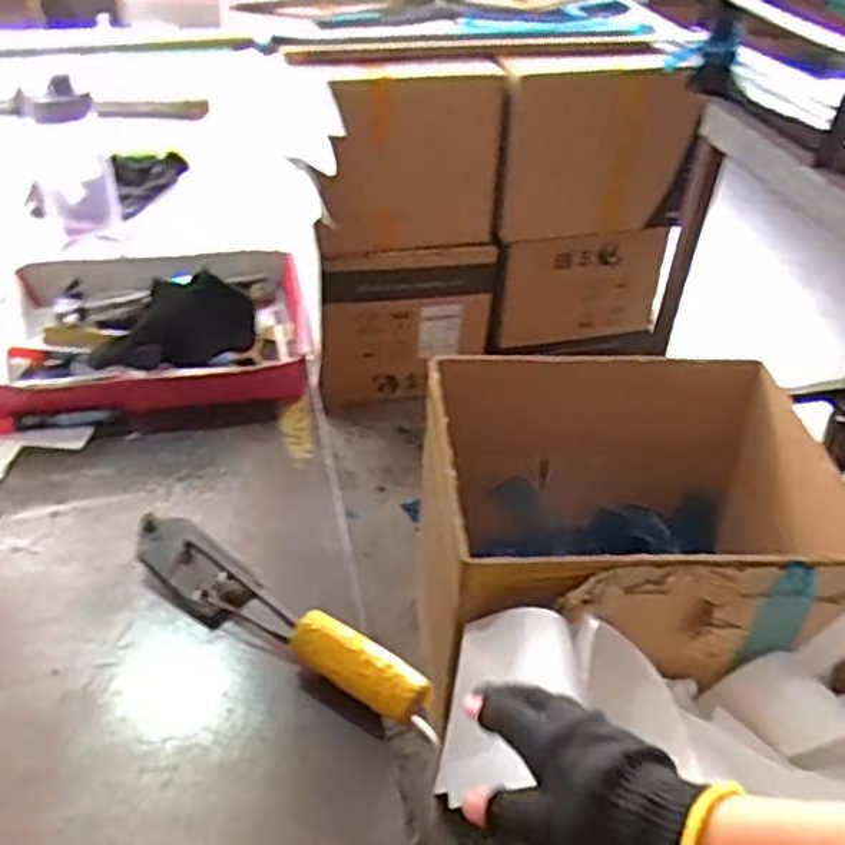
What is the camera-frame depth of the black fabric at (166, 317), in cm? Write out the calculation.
Edges: (93, 349), (255, 341)
Real span parallel to the image plane ~ 16.6 cm
Span in pixels = sqrt((255 - 93)**2 + (349 - 341)**2) = 162 px
Focal length ~ 830 px
Distance = focal length * real span / span in pixels = 830 * 16.6 / 162 = 85.0 cm
